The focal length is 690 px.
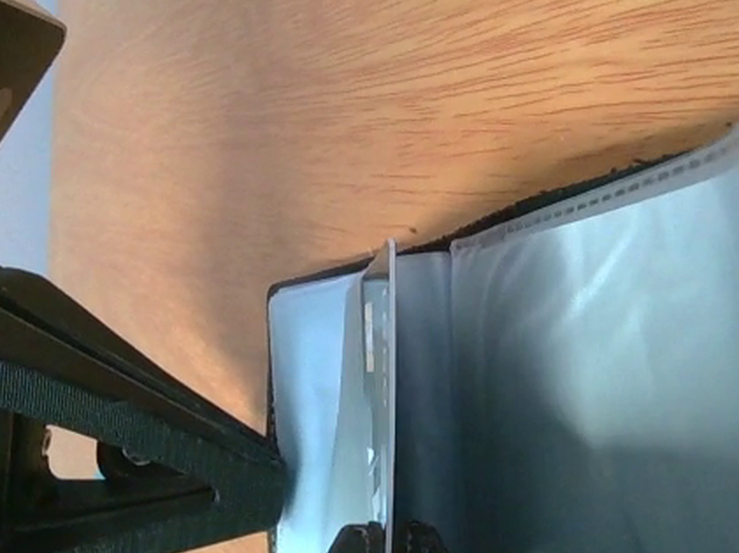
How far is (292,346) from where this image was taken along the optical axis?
15.4 centimetres

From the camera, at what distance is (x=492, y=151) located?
0.372 ft

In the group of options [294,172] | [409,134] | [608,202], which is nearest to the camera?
[608,202]

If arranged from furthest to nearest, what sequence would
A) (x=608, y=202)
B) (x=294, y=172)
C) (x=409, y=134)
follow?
(x=294, y=172)
(x=409, y=134)
(x=608, y=202)

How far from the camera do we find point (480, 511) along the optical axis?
0.319ft

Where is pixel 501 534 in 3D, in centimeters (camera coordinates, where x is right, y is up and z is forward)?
(1.8, -3.6, 9.3)

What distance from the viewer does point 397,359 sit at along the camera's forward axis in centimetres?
10.2

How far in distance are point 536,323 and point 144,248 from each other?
0.247m

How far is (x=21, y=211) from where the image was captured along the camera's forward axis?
0.625m

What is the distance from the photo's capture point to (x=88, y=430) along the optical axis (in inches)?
5.26

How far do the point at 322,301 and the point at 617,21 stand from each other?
7.9 cm

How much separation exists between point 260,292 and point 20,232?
20.41 inches

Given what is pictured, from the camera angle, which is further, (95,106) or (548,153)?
(95,106)

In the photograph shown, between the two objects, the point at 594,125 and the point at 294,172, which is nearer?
the point at 594,125

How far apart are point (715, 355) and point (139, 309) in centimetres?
27.8

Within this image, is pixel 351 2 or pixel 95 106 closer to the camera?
pixel 351 2

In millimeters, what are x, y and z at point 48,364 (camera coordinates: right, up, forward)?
(-61, -17, 131)

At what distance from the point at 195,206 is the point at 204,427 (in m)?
0.118

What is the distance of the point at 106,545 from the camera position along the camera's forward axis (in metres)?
0.141

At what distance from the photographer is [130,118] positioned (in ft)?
1.092

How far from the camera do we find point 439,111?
4.97 inches

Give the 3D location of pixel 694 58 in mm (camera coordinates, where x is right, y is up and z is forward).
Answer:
(39, 26, 83)

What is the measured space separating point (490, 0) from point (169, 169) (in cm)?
18.7
